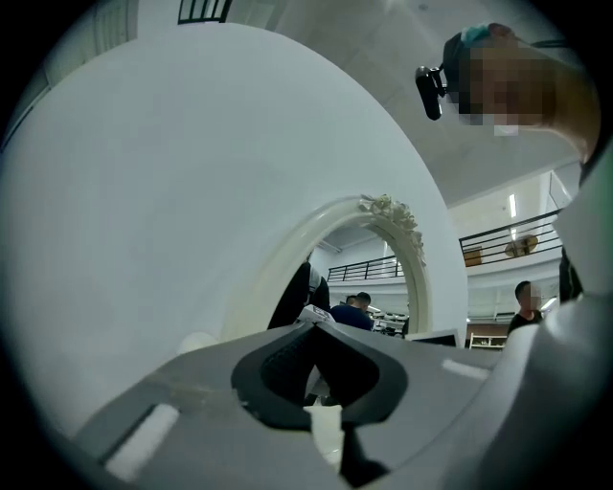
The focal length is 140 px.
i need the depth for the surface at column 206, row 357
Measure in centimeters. 5.0 centimeters
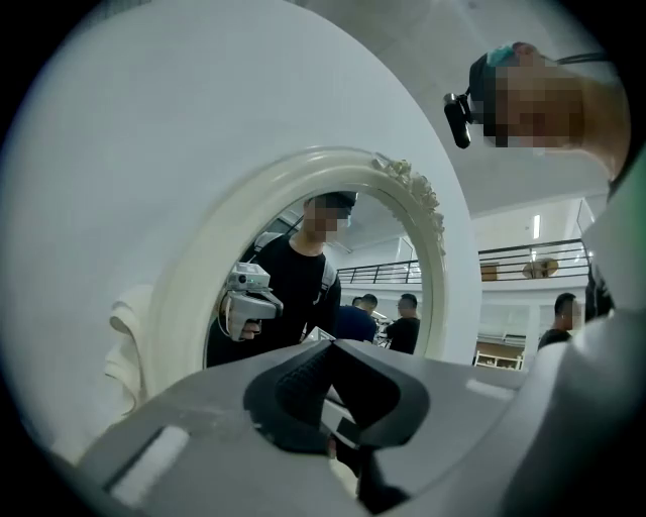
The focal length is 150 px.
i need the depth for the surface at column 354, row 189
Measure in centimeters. 25.6 centimeters
